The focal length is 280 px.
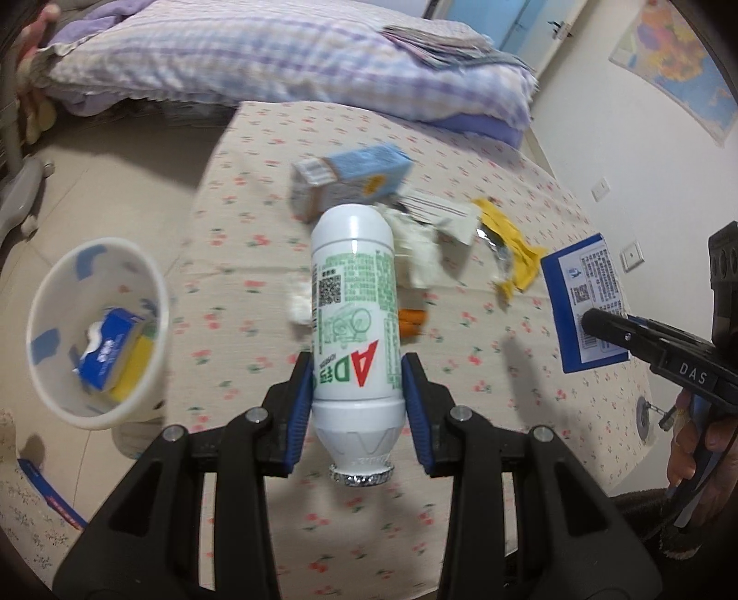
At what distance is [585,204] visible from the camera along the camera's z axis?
901mm

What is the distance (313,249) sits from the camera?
0.390 ft

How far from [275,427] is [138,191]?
2.672ft

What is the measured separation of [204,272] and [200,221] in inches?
2.37

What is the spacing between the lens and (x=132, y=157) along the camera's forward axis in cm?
60.9

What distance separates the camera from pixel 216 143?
70.9cm

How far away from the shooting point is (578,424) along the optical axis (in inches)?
8.89

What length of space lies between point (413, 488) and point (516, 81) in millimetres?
549

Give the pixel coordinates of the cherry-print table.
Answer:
(485,393)

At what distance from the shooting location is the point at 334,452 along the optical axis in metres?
0.093

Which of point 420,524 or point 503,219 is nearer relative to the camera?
point 420,524

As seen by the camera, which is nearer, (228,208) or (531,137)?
(228,208)

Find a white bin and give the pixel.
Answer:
(92, 333)

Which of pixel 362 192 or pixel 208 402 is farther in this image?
pixel 362 192

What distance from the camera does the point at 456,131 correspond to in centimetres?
42.2

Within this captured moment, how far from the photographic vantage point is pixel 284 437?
7.1 centimetres

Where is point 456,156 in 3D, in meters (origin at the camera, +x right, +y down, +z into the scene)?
(0.151, -0.205, 0.382)

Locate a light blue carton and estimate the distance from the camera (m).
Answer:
[355,180], 0.235 m

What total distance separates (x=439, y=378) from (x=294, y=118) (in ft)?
1.192

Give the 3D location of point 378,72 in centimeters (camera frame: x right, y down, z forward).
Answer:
(3.2, -33.8, 34.5)
